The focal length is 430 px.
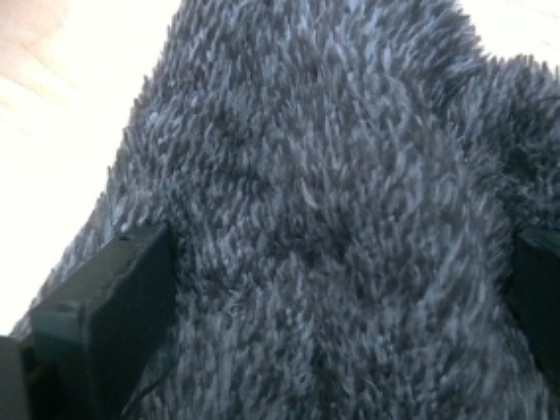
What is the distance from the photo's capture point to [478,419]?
0.080 metres

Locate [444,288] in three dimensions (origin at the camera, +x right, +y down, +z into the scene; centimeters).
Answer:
(3.4, 1.6, 8.7)

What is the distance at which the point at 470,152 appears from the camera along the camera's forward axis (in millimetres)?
95

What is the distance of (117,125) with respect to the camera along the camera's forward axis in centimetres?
11.2

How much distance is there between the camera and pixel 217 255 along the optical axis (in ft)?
0.303

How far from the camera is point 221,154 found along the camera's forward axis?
0.318 feet

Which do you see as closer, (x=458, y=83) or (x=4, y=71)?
(x=458, y=83)

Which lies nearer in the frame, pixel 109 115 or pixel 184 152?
pixel 184 152

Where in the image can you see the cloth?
(330, 131)

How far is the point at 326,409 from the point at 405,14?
0.089 metres

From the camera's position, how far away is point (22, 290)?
10.9 centimetres

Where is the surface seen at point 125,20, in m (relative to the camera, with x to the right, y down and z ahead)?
(-0.044, -0.054, 0.124)

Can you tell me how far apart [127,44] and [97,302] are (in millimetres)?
85

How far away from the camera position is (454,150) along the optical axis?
9.5cm

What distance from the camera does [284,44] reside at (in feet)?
0.327

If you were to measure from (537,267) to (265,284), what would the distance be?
54 mm

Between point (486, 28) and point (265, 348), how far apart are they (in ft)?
0.316
